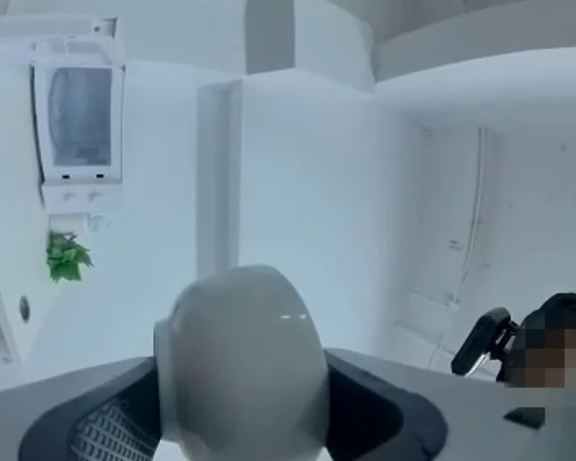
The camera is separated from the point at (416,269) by 197 cm.
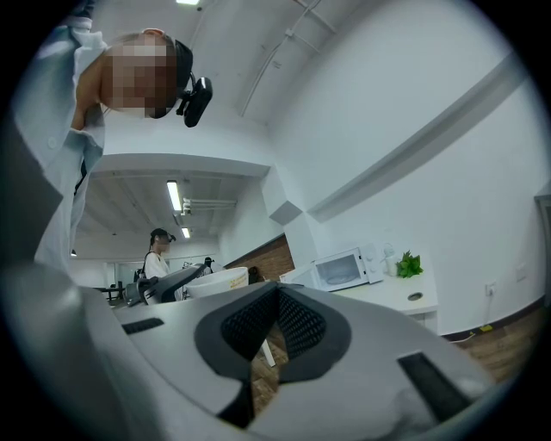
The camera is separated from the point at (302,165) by 127 cm.
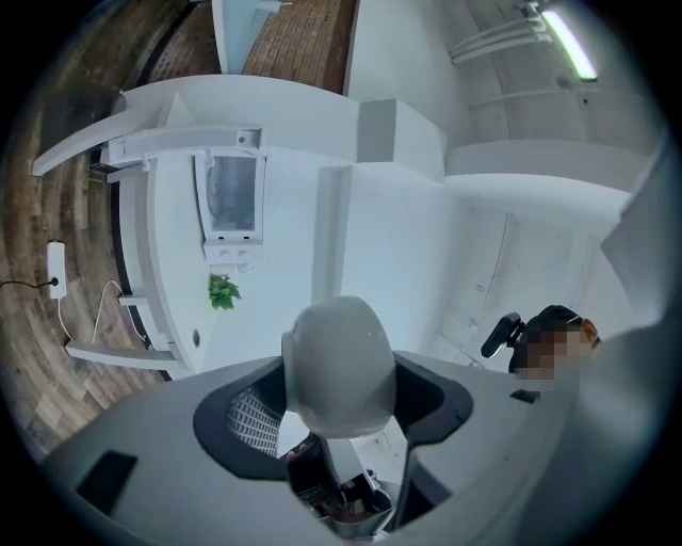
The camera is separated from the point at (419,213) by 113 cm.
